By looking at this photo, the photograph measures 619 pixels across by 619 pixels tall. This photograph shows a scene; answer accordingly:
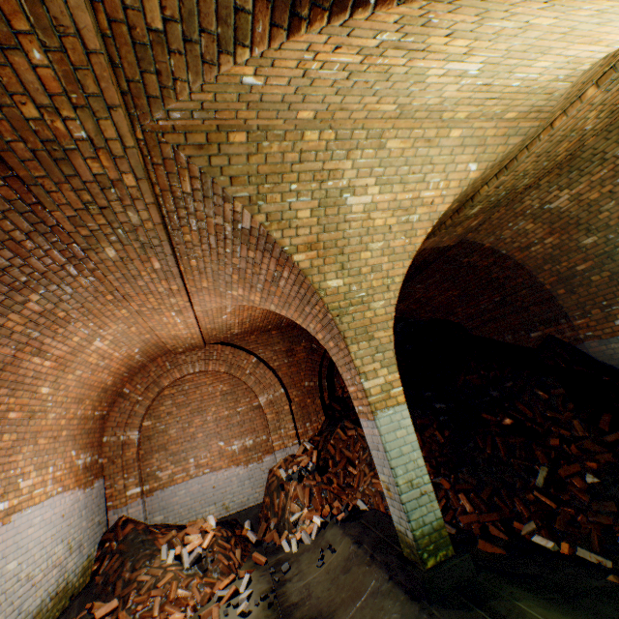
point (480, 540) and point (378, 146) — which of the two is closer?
point (378, 146)

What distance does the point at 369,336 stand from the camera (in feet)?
12.8

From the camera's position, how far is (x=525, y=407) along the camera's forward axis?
226 inches

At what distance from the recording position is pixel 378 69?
2.01 meters

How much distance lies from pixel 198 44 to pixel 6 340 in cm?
385

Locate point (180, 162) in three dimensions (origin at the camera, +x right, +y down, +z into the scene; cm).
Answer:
(-105, -119, 252)

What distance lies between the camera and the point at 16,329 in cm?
357

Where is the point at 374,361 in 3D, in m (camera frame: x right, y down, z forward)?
(0.81, 0.65, 3.86)

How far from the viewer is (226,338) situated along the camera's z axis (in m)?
8.46

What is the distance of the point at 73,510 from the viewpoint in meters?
5.56

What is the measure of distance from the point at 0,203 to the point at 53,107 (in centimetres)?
112

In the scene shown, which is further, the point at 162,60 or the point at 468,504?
the point at 468,504

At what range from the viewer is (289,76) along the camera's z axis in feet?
6.45

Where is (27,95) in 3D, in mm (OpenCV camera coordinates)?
(-1584, -1204, 1739)

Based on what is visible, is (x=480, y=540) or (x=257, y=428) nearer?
(x=480, y=540)

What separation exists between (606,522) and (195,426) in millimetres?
8071

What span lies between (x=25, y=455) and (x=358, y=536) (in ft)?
16.8

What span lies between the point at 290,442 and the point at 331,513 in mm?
2404

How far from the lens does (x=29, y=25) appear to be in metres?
1.47

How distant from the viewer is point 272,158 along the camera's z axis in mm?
2697

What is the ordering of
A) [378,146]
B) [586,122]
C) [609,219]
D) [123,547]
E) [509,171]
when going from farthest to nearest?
[123,547] → [609,219] → [509,171] → [586,122] → [378,146]

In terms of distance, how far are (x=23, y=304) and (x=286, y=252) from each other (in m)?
2.95

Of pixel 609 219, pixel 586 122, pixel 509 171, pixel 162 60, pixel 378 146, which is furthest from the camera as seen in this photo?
pixel 609 219
